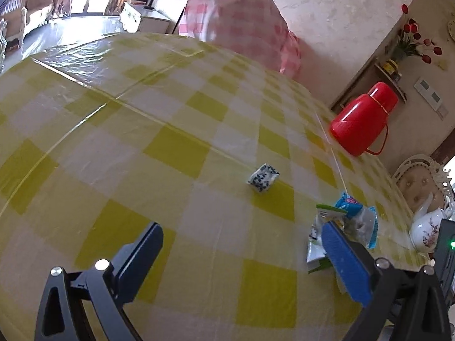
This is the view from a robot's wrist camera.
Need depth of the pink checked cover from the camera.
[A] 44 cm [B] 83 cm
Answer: [B]
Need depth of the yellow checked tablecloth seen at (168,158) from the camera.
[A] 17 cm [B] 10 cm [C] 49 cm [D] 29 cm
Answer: [A]
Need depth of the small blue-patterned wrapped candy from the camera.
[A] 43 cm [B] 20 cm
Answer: [B]
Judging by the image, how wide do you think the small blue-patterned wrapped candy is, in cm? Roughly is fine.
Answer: 2 cm
